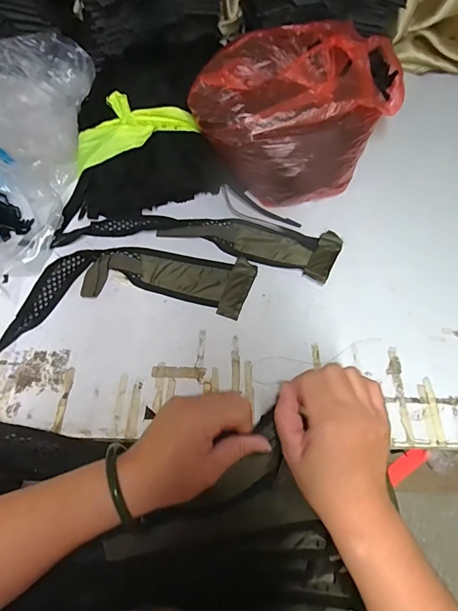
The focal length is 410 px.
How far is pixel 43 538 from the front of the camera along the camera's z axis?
29.8 cm

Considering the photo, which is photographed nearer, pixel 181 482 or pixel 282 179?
pixel 181 482

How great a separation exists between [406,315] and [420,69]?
555 mm

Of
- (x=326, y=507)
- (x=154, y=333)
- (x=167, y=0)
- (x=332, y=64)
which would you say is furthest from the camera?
(x=167, y=0)

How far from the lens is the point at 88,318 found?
0.566 meters

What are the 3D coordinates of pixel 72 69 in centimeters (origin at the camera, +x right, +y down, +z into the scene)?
(-29.6, -44.4, 77.9)

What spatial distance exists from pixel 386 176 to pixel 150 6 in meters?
0.489

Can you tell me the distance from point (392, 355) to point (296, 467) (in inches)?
11.09

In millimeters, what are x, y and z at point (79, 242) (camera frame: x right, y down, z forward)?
(-221, -94, 610)

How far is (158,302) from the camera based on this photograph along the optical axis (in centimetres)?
57.8

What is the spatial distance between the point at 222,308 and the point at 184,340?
0.070m

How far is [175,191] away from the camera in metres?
0.645

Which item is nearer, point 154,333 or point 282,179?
point 154,333

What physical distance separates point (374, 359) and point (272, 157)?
1.043 feet

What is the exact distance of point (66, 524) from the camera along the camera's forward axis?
302 mm

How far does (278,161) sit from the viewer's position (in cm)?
60.1

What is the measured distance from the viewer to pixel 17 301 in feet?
1.879

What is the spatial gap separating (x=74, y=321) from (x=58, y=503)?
297 millimetres

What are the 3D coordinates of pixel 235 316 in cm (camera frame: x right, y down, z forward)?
(0.9, 1.6, 56.5)

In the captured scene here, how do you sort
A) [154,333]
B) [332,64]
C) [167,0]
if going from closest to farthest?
[154,333] → [332,64] → [167,0]

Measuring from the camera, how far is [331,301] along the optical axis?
581 mm

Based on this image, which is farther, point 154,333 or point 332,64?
point 332,64

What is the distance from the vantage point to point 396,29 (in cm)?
80.5
